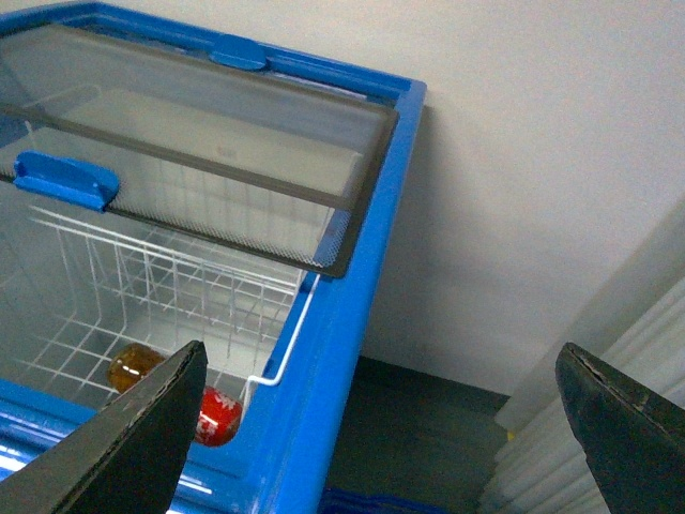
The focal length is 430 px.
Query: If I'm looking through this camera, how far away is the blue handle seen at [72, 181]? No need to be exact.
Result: 35 cm
